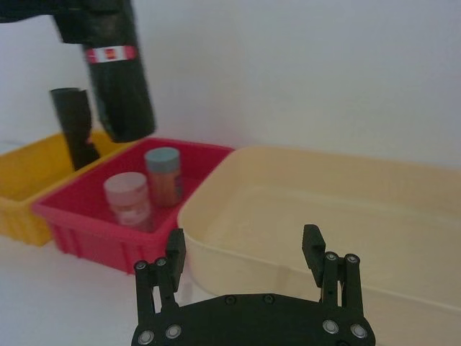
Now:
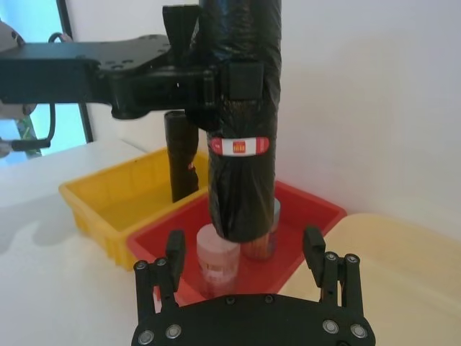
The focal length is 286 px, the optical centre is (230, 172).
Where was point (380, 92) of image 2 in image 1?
[238, 44]
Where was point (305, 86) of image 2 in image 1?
[179, 48]
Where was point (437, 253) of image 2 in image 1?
[303, 163]
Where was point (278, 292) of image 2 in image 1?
[183, 205]
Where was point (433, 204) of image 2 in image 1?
[293, 126]
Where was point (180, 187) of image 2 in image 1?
[81, 164]
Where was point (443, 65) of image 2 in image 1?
[274, 16]
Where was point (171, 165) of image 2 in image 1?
[66, 143]
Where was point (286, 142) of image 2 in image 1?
[174, 102]
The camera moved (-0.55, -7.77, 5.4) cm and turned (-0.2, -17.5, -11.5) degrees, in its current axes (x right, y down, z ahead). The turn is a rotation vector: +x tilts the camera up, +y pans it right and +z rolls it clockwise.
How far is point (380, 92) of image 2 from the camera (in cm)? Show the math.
Same point in image 1: (238, 44)
Lens distortion: small
Corrected for the turn = (238, 44) rotated by (0.2, 17.5, 11.5) degrees = (357, 47)
Shift in y = 47 - 92 = -45 px
Pixels from centre = 47 - 172 = -125 px
Depth = (focal length * move down - pixels from centre * move ahead) / shift = (286 * (-7.77) - (-125) * 5.4) / (-45) = (-2222.22 - (-675)) / (-45) = -1547.22 / (-45) = 34.4 cm
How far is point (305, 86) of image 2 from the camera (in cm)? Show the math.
Same point in image 1: (179, 48)
Lens distortion: small
Corrected for the turn = (179, 48) rotated by (0.2, 17.5, 11.5) degrees = (293, 47)
Shift in y = 47 - 86 = -39 px
Pixels from centre = 47 - 172 = -125 px
Depth = (focal length * move down - pixels from centre * move ahead) / shift = (286 * (-7.77) - (-125) * 5.4) / (-39) = (-2222.22 - (-675)) / (-39) = -1547.22 / (-39) = 39.7 cm
